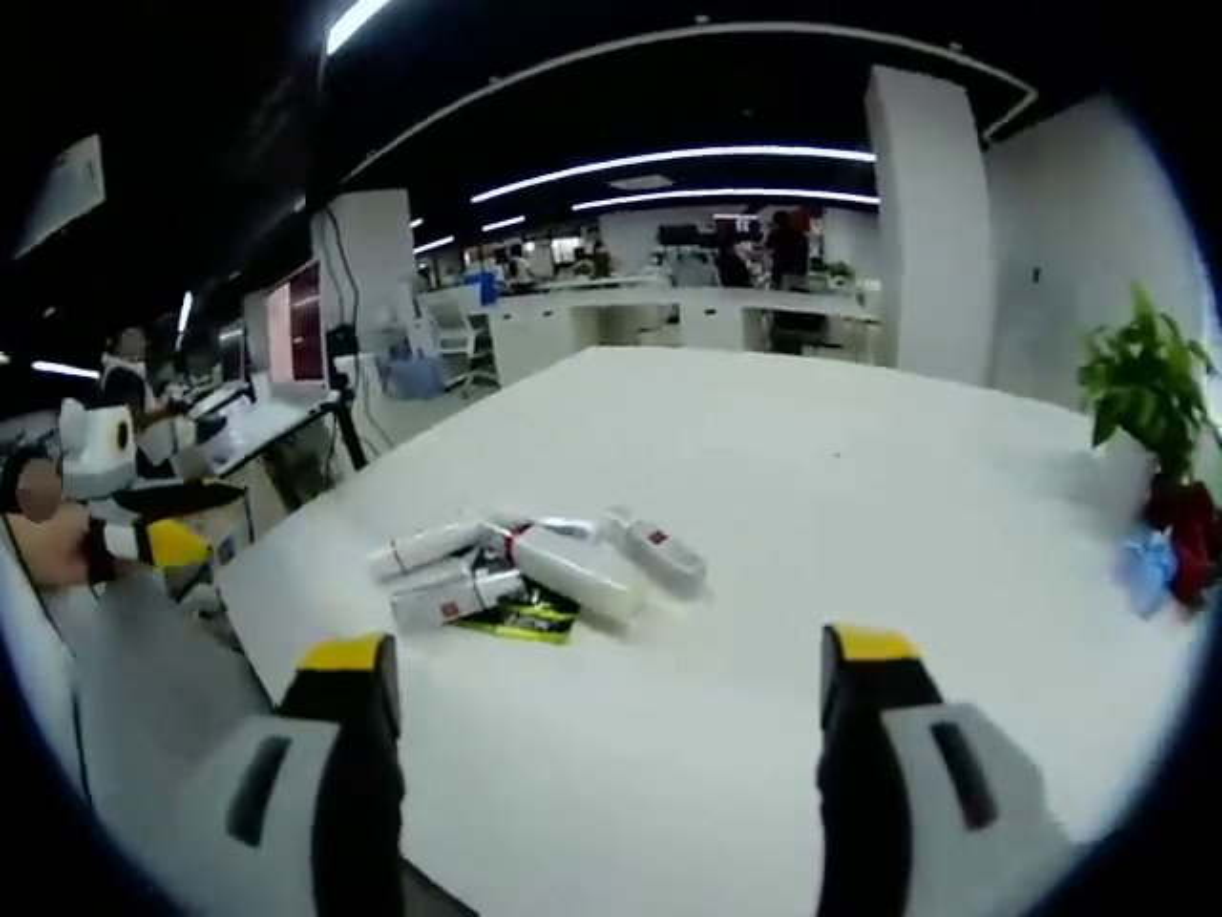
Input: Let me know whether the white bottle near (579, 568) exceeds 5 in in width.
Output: No
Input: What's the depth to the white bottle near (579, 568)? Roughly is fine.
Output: Roughly 31 cm
